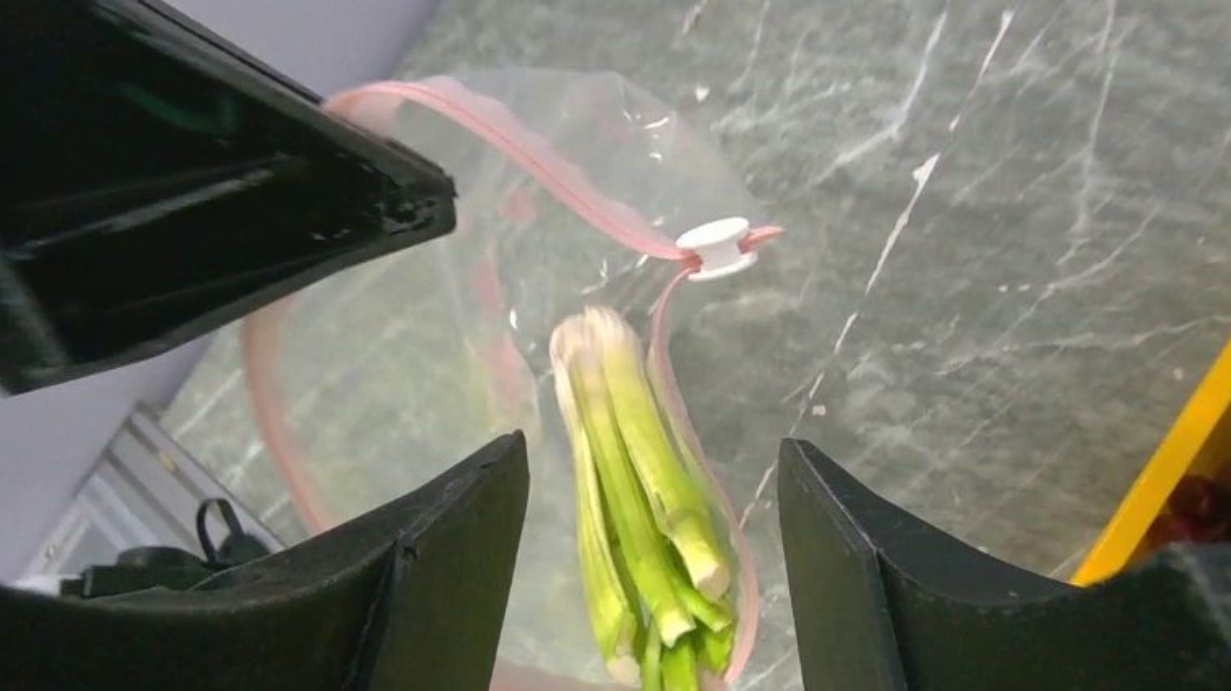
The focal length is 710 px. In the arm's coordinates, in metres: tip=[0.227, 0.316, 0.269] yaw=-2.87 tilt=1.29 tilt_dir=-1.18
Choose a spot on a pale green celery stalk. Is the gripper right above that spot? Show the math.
Pale green celery stalk: pixel (675, 494)
Going straight down, the gripper lands at: (857, 580)
Offset right in the image ≈ -0.019 m
Offset up in the image ≈ 0.005 m
Image right, in the arm's axes = (cos(yaw), sin(yaw)) = (cos(-2.87), sin(-2.87)) = (-0.963, -0.268)
Image up, in the arm's axes = (-sin(yaw), cos(yaw)) = (0.268, -0.963)
Move = offset right × image right + offset up × image up = -0.019 × (-0.963, -0.268) + 0.005 × (0.268, -0.963) = (0.020, 0.000) m
Target = tip + move = (0.227, 0.316) + (0.020, 0.000) = (0.247, 0.316) m
Distance to move = √(0.020² + 0.000²) = 0.02000 m
Lined up (within 0.02 m)? 0.02000 ≥ 0.02, so no
